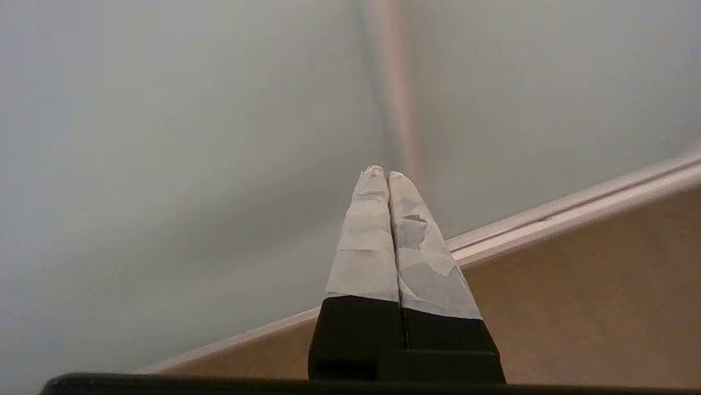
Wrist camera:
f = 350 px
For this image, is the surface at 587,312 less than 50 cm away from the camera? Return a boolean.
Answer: False
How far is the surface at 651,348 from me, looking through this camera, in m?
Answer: 0.730 m.
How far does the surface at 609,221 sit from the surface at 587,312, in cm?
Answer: 23.3 cm or so.
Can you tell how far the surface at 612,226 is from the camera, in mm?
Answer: I'd say 840 mm.
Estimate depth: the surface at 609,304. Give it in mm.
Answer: 774 mm, roughly.
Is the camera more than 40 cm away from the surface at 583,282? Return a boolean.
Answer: True
